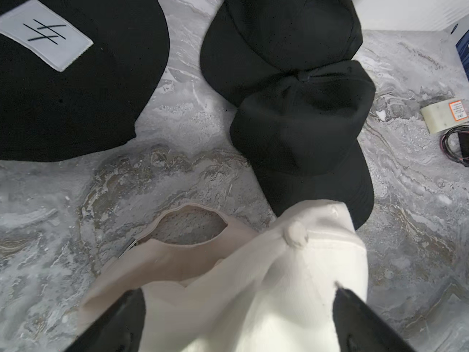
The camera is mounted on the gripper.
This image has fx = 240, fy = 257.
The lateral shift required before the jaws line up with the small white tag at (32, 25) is 0.16 m to the left.
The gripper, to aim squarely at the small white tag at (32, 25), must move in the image up.
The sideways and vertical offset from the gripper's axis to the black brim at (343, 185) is 0.14 m to the right and 0.08 m down.
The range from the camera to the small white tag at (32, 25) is 0.18 m.
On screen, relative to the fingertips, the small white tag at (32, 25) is higher.
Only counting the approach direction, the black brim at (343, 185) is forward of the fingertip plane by 0.22 m.
